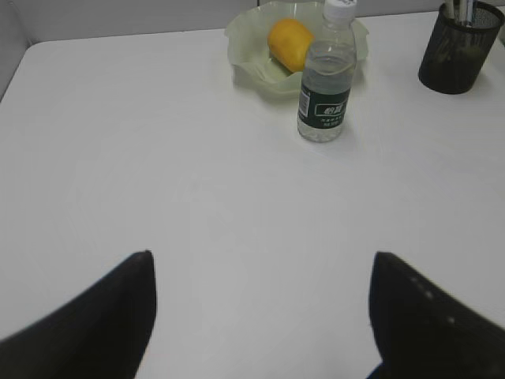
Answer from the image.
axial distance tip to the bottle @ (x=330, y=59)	32.6cm
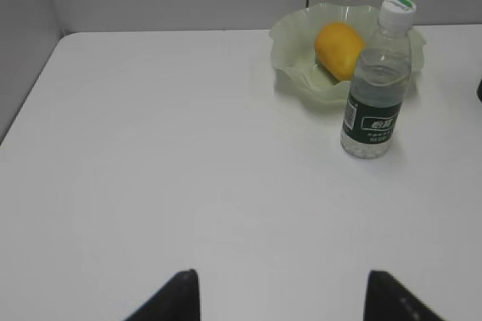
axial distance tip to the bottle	32.2cm
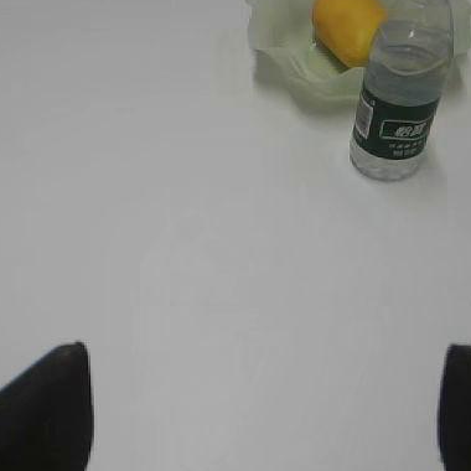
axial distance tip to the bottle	32.2cm
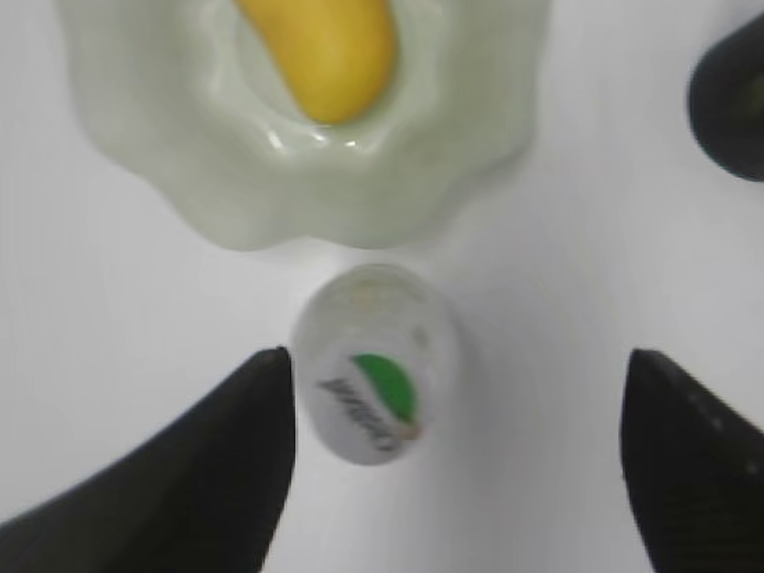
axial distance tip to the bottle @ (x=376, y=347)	5.2cm
